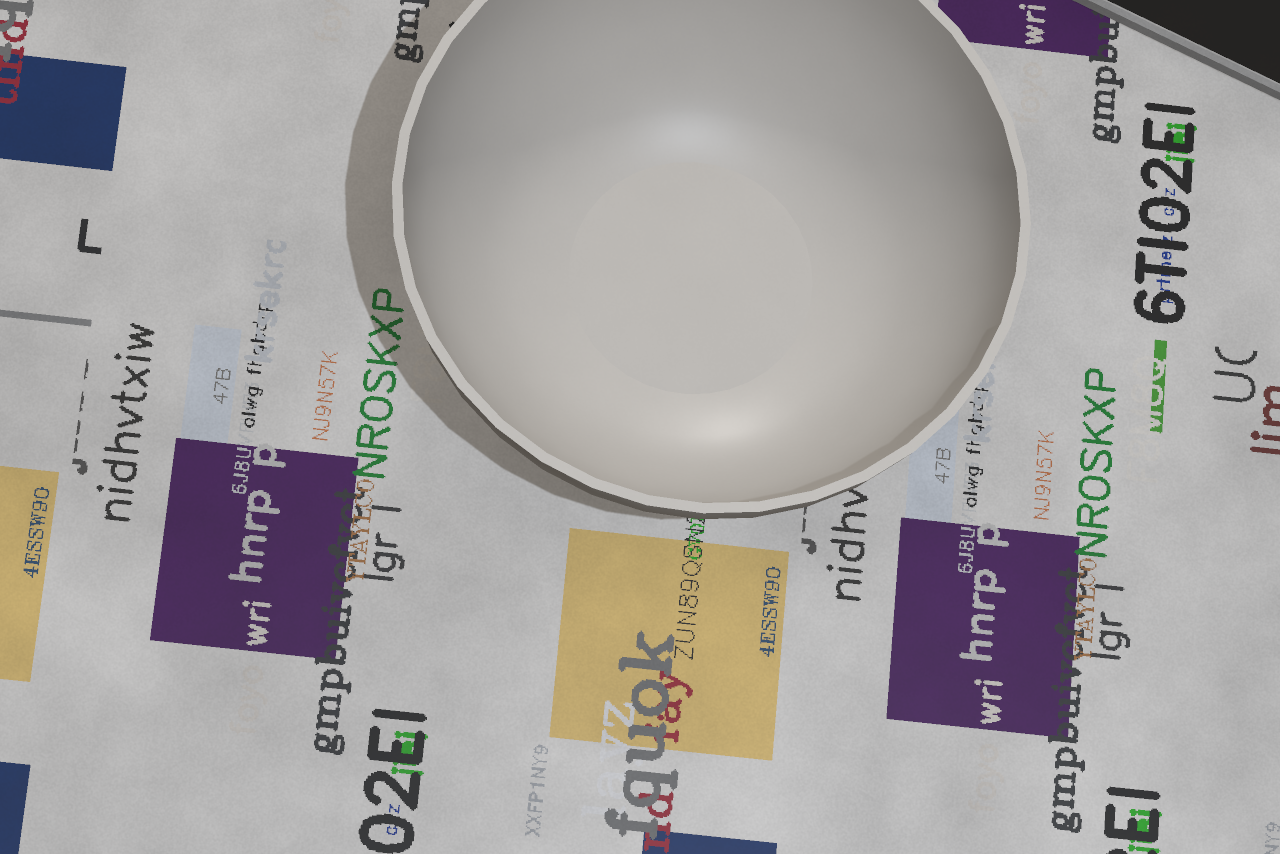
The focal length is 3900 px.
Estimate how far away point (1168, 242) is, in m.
1.199
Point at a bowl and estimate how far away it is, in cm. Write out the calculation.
Pixel: (711, 239)
Edges: (399, 259), (1026, 259)
Span in pixels = 1026 − 399 = 627 px
Real span ≈ 18.0 cm
Depth = focal length × real span ÷ span in pixels = 3900 × 18.0 ÷ 627 = 112.0 cm
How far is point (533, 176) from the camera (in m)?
1.176
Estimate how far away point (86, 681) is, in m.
1.132
